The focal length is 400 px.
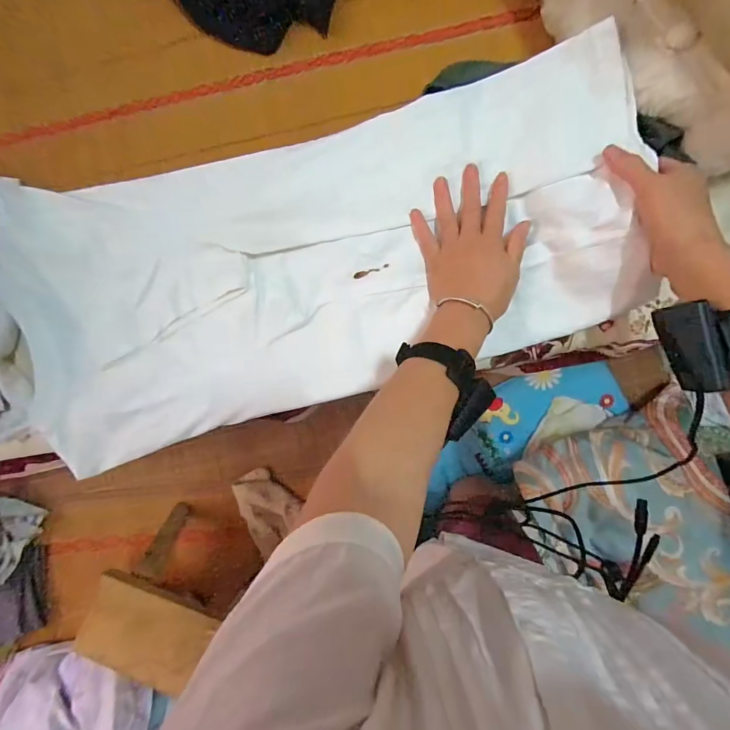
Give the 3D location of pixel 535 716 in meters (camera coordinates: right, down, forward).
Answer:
(0.076, 0.156, 0.185)

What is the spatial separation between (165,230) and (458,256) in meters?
0.332

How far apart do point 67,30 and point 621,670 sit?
2.813 feet

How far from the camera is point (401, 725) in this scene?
0.170 meters

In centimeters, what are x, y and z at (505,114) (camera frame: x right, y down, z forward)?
(14.8, -26.5, 40.8)

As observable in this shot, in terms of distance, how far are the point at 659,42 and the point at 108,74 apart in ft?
2.135

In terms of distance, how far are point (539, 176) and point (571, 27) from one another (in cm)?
16.5

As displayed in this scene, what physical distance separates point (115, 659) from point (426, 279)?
2.705 feet

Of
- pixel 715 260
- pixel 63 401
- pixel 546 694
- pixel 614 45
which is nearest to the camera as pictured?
pixel 546 694

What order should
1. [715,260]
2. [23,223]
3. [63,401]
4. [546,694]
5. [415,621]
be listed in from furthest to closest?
[63,401] > [23,223] > [715,260] > [415,621] > [546,694]

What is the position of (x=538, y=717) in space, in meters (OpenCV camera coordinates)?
(0.077, 0.156, 0.184)

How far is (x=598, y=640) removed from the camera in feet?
0.809

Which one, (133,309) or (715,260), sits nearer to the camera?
(715,260)

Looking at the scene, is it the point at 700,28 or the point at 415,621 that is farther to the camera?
the point at 700,28

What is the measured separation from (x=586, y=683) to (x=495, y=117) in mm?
471

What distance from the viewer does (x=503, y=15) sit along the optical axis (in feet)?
1.481

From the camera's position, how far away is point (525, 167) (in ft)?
1.382

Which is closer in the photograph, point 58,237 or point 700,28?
point 700,28

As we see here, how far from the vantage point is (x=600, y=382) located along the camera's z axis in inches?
33.68

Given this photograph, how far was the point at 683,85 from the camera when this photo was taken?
36.9 centimetres

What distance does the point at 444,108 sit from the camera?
0.422 meters

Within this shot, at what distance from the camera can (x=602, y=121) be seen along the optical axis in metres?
0.387

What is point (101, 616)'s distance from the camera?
68.5 centimetres
